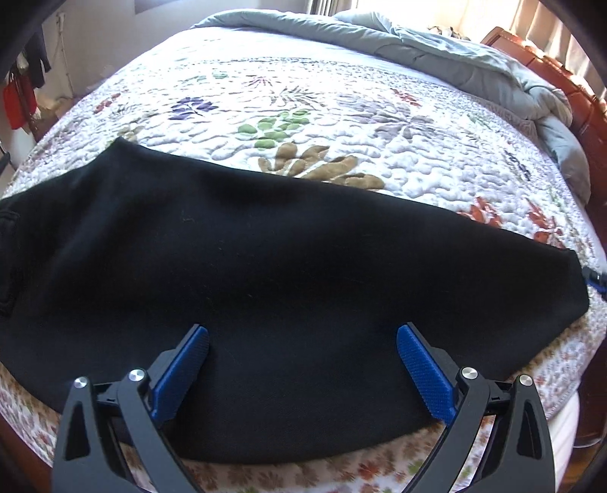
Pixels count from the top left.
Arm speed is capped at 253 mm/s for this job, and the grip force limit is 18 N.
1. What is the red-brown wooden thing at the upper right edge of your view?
A bed headboard
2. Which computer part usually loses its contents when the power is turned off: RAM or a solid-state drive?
RAM
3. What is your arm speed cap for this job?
Your arm speed is capped at 253 mm/s.
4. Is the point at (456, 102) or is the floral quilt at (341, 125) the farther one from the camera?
the point at (456, 102)
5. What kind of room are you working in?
A bedroom
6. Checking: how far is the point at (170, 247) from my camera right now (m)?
0.117 meters
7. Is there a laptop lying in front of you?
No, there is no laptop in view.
